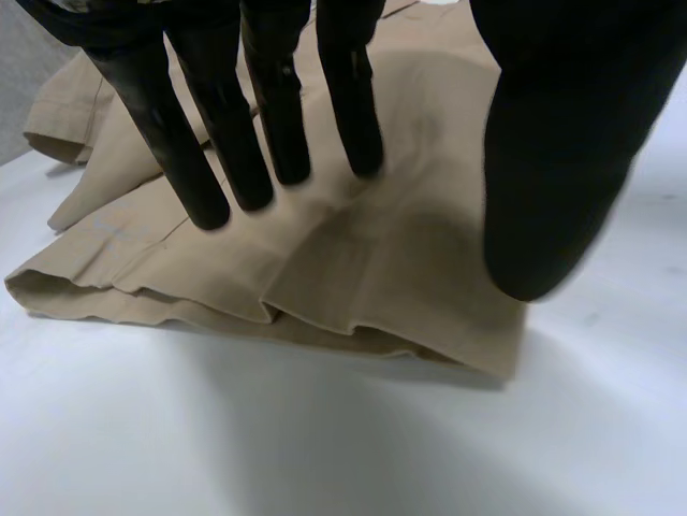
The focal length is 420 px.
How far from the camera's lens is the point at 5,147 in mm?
612

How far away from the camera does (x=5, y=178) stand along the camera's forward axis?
546 millimetres

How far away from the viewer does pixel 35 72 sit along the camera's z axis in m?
0.61

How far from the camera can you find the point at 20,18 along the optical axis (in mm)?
584

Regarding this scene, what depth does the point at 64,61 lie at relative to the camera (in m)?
0.63

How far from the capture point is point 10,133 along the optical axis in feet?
2.00
